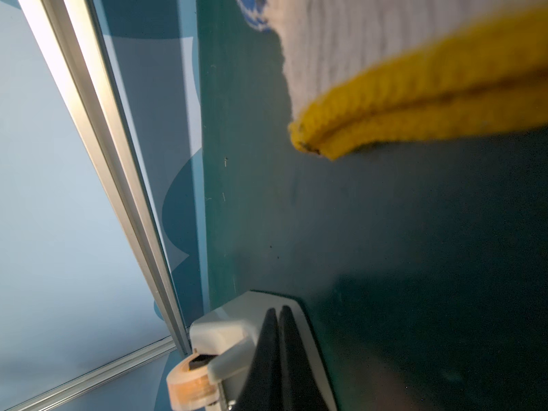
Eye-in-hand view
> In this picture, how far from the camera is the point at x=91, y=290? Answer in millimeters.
About 405 mm from the camera.
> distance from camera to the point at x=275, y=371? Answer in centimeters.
About 7.0 cm.
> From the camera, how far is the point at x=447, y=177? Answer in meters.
That's 0.042 m.
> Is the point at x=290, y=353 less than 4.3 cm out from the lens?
no
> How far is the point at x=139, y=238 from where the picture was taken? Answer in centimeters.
28.0 cm.
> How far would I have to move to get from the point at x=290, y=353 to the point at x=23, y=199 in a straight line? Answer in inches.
Straight line: 13.4 in.
